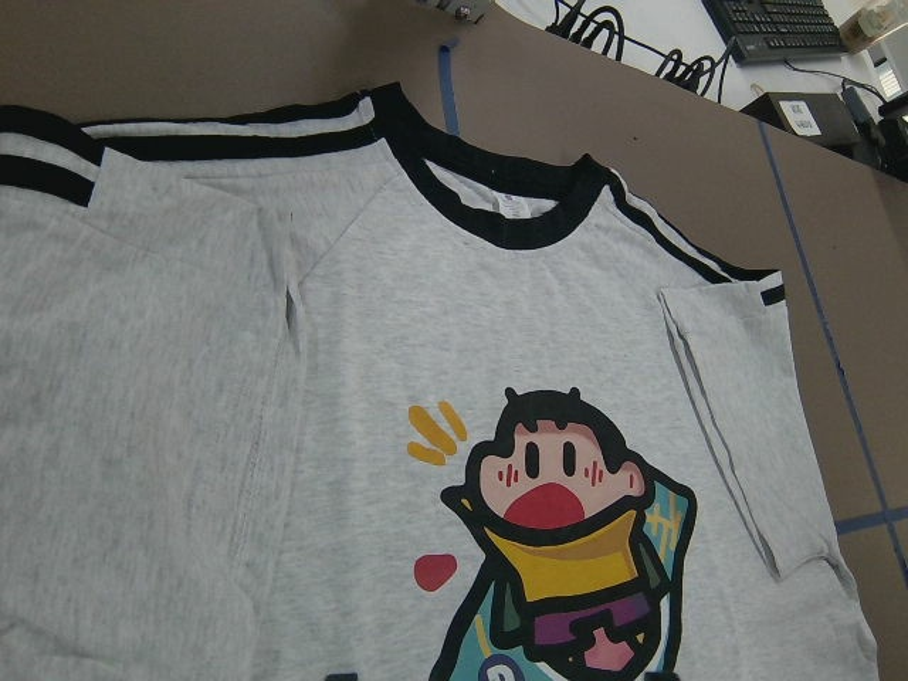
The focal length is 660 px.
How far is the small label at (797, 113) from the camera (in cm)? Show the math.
Physical span: about 5.1 cm
Endpoints: (791, 101), (809, 135)
Span in pixels = sqrt((809 - 791)^2 + (135 - 101)^2) = 38 px
Depth = focal length * physical span / span in pixels = 660 * 5.1 / 38 = 88.6 cm
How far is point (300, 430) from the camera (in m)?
0.295
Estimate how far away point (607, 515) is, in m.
0.380
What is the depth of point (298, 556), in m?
0.277
